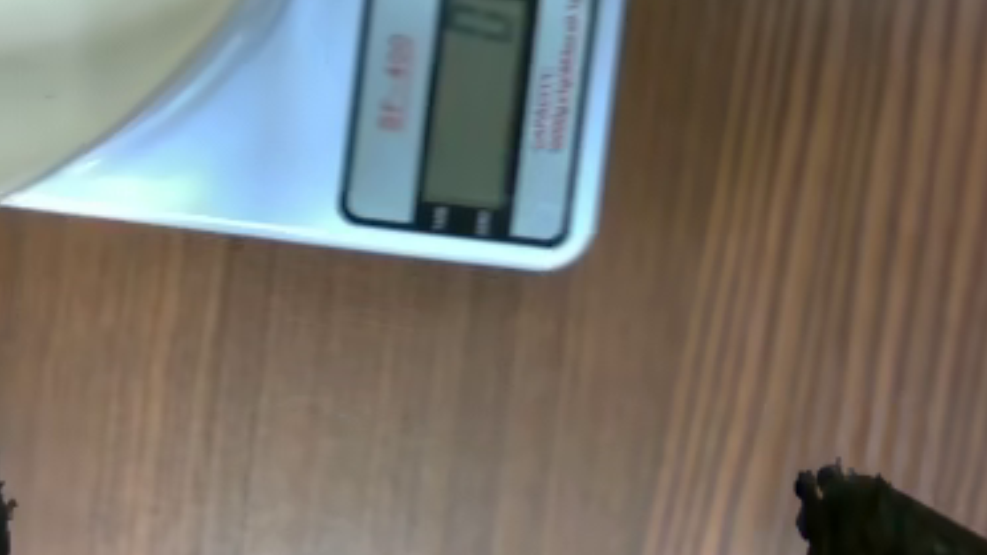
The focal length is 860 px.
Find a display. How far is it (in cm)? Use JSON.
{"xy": [468, 160], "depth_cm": 20.4}
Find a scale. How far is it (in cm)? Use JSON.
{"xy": [386, 120], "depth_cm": 20.1}
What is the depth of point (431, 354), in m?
0.224
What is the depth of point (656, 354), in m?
0.225
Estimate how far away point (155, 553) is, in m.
0.224
